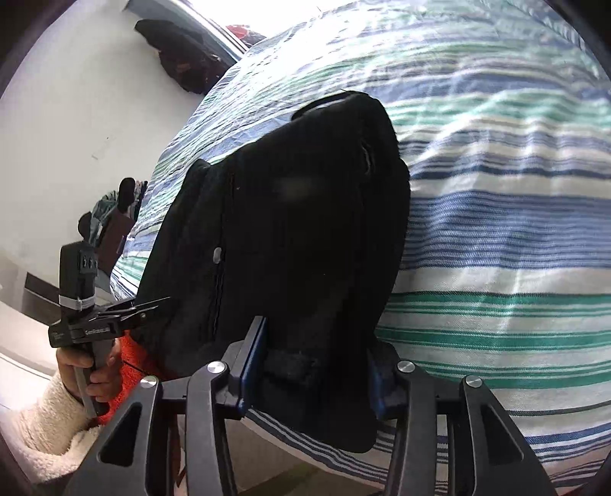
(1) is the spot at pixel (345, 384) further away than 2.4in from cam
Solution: yes
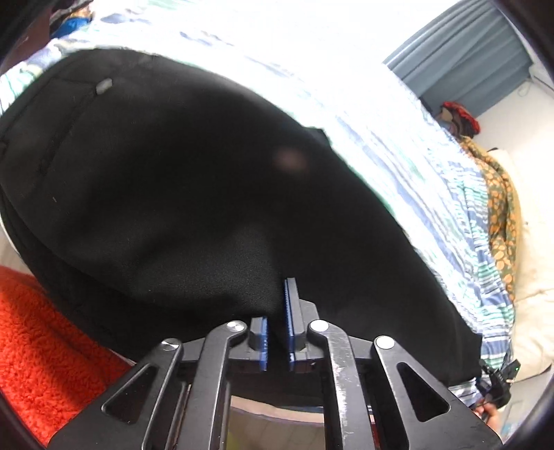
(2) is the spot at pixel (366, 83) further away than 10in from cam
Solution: yes
